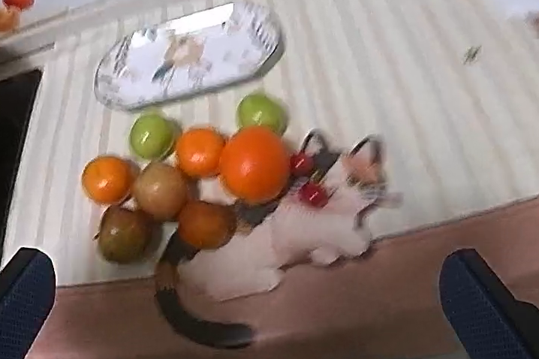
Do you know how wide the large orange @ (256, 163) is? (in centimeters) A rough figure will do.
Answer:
7cm
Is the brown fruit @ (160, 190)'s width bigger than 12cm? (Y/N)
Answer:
N
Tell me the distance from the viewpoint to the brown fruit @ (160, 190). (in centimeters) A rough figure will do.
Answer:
49cm
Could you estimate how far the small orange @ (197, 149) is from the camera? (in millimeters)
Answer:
529mm
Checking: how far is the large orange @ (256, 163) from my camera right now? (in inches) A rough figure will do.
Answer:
19in
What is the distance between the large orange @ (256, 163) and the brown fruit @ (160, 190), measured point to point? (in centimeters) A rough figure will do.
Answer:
11cm
